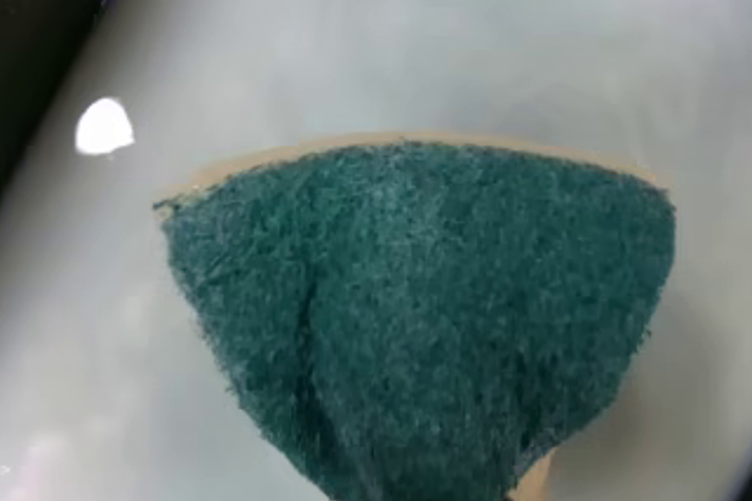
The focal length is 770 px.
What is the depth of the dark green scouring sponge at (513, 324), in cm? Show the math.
Physical size ≈ 5.0 cm
Edges: (292, 461), (673, 225)
Size in the image = √((673 - 292)² + (461 - 225)²) = 448 px
Depth = focal length × physical size / size in the image = 770 × 5.0 / 448 = 8.6 cm
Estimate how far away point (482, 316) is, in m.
0.081
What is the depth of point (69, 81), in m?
0.149
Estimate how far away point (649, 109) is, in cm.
16.9
